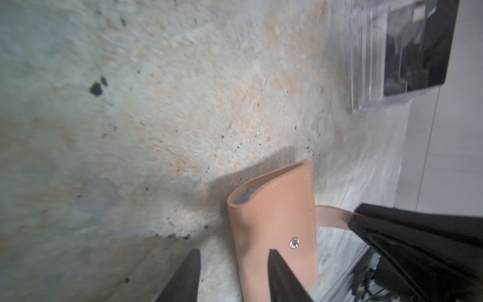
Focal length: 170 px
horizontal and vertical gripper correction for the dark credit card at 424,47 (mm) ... right: 208, up: 107
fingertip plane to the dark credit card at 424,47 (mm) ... 154
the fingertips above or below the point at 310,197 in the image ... below
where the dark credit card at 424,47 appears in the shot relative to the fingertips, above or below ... above
